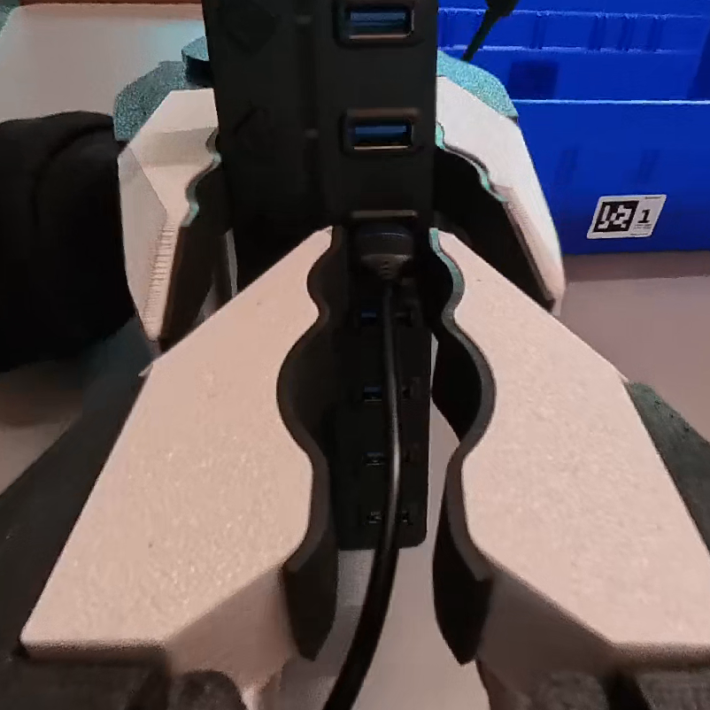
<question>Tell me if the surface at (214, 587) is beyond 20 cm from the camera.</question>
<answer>No</answer>
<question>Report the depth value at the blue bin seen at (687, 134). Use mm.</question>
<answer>It's about 354 mm away.</answer>
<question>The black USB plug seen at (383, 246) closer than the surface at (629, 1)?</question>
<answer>Yes</answer>
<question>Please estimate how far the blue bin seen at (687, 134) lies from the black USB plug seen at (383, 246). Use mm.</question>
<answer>It's about 281 mm.</answer>
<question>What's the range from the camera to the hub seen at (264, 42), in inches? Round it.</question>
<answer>Maybe 5 in.</answer>
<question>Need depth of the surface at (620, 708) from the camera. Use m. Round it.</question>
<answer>Estimated at 0.06 m.</answer>
